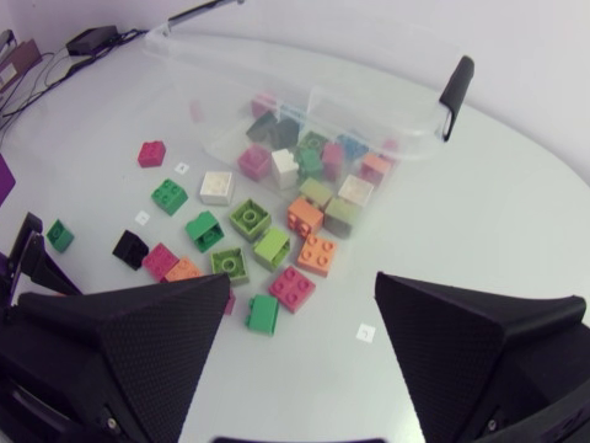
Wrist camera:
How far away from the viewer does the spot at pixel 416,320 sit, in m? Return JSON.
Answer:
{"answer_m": 0.077}
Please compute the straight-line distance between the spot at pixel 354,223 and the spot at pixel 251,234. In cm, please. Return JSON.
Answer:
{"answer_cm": 10.1}
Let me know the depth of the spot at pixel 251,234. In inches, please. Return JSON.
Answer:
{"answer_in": 10.9}
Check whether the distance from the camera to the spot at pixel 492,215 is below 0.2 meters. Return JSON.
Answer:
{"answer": false}
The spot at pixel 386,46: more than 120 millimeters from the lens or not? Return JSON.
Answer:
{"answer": true}
